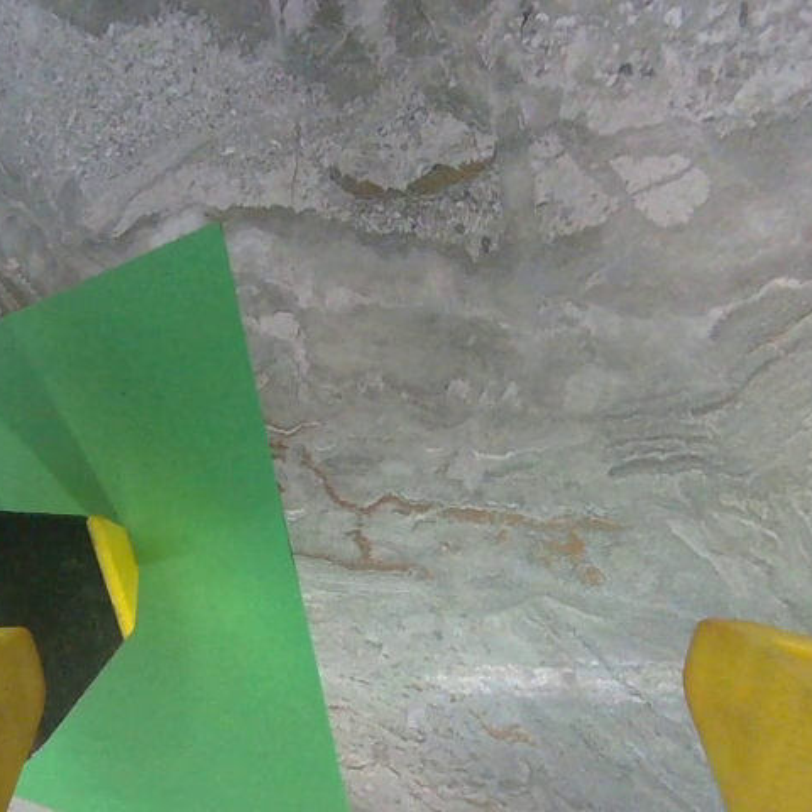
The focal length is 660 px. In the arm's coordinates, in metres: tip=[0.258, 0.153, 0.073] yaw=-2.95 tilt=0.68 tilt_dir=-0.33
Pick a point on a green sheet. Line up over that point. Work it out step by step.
Green sheet: pixel (105, 401)
Where the gripper would land: (520, 541)
Gap right in the picture ≈ -0.136 m
Gap up in the picture ≈ 0.023 m
Picture right, in the arm's axes = (cos(yaw), sin(yaw)) = (cos(-2.95), sin(-2.95)) = (-0.982, -0.190)
Picture up, in the arm's axes = (-sin(yaw), cos(yaw)) = (0.190, -0.982)
Move = gap right × picture right + gap up × picture up = -0.136 × (-0.982, -0.190) + 0.023 × (0.190, -0.982) = (0.138, 0.003) m
New position = tip + move = (0.258, 0.153) + (0.138, 0.003) = (0.396, 0.156) m
Length of the move = √(0.138² + 0.003²) = 0.138 m
Lined up already (within 0.02 m)? 0.138 ≥ 0.02, so no
